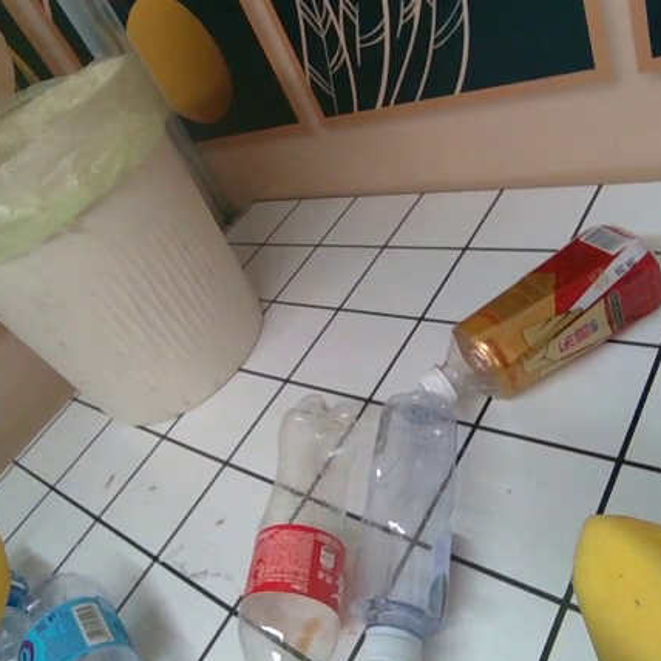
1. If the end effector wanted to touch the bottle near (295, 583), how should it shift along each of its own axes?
0.9 cm to the right, then 22.8 cm down, then 19.1 cm forward
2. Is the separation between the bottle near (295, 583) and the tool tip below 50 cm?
yes
